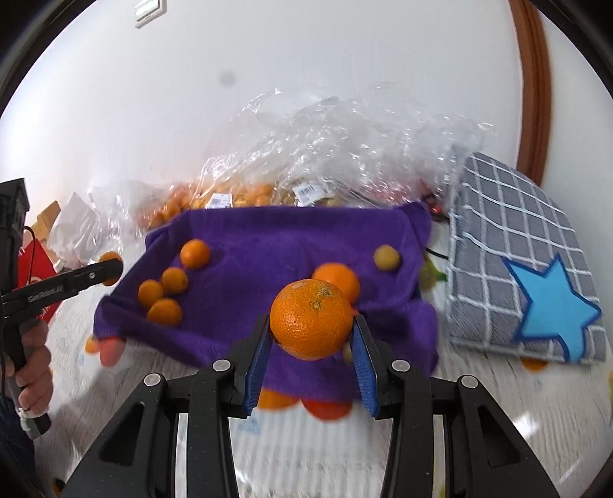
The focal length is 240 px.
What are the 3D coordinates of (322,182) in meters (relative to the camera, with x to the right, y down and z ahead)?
(0.017, -0.113, 0.329)

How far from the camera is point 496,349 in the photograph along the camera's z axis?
0.463 ft

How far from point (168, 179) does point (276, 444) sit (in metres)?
0.571

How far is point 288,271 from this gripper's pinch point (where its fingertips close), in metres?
0.133

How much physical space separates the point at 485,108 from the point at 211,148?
56.3 cm

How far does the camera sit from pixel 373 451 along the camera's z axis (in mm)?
118

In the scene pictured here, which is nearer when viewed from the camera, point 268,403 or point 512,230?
point 268,403

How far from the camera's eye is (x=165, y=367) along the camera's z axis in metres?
0.180

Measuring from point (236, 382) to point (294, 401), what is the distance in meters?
0.109

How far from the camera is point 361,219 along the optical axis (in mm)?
283

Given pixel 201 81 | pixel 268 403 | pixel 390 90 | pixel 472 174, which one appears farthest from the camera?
pixel 201 81

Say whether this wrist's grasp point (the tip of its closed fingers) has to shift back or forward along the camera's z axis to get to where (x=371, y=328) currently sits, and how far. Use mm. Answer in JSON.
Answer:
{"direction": "forward", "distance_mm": 56}

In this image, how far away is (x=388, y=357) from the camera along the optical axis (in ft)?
0.271

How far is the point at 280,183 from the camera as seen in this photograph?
0.362 metres

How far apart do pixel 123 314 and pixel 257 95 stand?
1.374ft

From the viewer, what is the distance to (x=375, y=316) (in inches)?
7.35

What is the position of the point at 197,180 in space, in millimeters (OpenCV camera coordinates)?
(-225, -160, 412)

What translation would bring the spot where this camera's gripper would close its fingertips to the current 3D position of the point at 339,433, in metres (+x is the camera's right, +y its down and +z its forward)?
(0.019, 0.085, 0.003)

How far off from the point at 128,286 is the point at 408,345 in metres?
0.313

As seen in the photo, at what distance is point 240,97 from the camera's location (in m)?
0.362

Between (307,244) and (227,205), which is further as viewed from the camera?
(227,205)

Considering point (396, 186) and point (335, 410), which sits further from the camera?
point (396, 186)

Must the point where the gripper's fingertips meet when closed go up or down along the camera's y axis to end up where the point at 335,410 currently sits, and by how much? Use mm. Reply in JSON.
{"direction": "down", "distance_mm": 73}

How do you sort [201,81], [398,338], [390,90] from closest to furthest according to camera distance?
[398,338], [390,90], [201,81]

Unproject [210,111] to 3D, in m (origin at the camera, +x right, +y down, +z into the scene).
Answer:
(-0.203, -0.302, 0.378)

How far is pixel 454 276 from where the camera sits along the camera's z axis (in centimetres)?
20.3

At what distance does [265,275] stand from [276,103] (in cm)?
32.9
